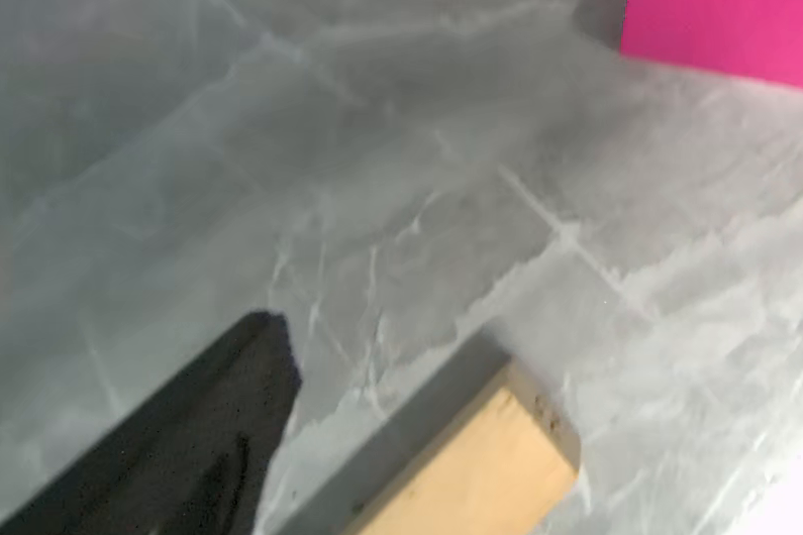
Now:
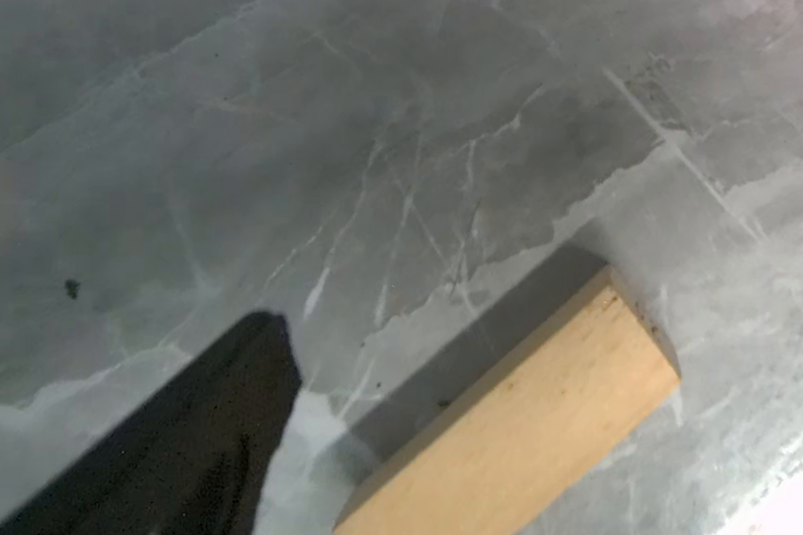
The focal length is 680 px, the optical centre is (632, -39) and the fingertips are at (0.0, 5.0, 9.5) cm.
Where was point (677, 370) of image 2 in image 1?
[578, 460]
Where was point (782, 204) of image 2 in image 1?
[677, 287]
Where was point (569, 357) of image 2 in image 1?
[473, 453]
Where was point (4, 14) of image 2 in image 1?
out of view
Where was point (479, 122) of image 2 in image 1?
[379, 228]
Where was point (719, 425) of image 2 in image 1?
[628, 509]
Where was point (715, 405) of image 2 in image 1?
[622, 490]
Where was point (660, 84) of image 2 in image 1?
[553, 178]
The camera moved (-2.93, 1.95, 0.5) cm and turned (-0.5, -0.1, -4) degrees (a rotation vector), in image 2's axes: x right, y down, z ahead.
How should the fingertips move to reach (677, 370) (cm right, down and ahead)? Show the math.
In image 1: (578, 460)
Lens distortion: small
With the camera's turn undone = (578, 460) rotated by (0.5, 0.1, 4) degrees = (545, 446)
Parallax in x = 545 - 677 = -132 px
Pixels from centre = 545 - 632 = -87 px
Depth = (focal length · move right - pixels from centre · move ahead) / parallax = (680 · (-2.93) - (-87) · 0.5) / (-132) = (-1992.4 - (-43.5)) / (-132) = -1948.9 / (-132) = 14.8 cm
Right of the camera ≈ 1.0 cm
Down from the camera ≈ 8.4 cm
From the fingertips = (right, down, depth) - fingertips = (1.0, 8.4, 14.8) - (0.0, 5.0, 9.5) = (1.0, 3.4, 5.3) cm
Between the fingers? no
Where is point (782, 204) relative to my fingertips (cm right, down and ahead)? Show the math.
In image 1: (677, 287)
Lens distortion: small
With the camera's turn undone = (677, 287) rotated by (0.5, 0.1, 4) degrees = (655, 282)
Parallax in x = 655 - 782 = -127 px
Pixels from centre = 655 - 632 = 23 px
Depth = (focal length · move right - pixels from centre · move ahead) / parallax = (680 · (-2.93) - 23 · 0.5) / (-127) = (-1992.4 - 11.5) / (-127) = -2003.9 / (-127) = 15.8 cm
Right of the camera ≈ 3.5 cm
Down from the camera ≈ 5.3 cm
From the fingertips = (right, down, depth) - fingertips = (3.5, 5.3, 15.8) - (0.0, 5.0, 9.5) = (3.5, 0.3, 6.3) cm
Between the fingers? no
